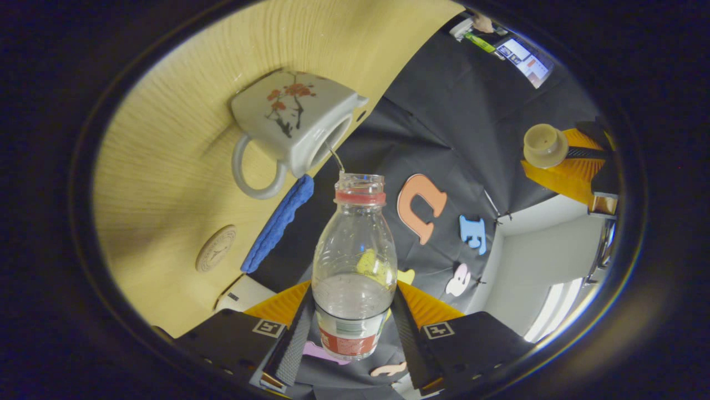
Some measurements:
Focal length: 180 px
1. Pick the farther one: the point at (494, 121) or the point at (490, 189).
The point at (490, 189), by depth.
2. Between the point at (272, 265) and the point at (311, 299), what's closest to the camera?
That would be the point at (311, 299).
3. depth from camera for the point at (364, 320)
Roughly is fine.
Maybe 97 millimetres.
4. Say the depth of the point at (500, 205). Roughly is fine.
Somewhere near 1185 millimetres.
